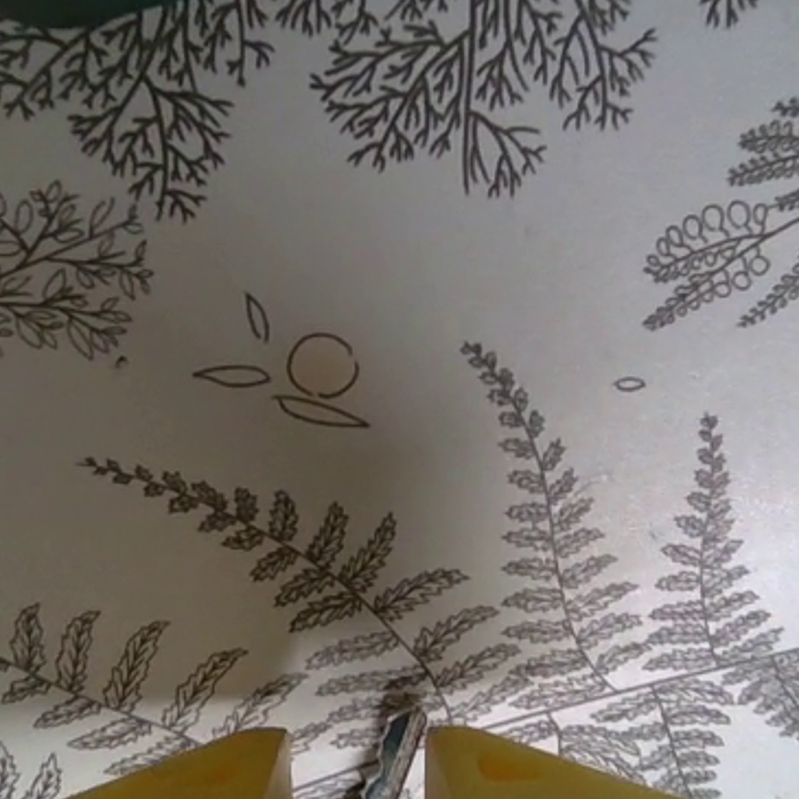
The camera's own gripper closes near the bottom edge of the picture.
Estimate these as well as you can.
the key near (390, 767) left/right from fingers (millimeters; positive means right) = 4
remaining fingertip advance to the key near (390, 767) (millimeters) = 11
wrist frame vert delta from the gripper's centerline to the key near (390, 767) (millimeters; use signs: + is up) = -12
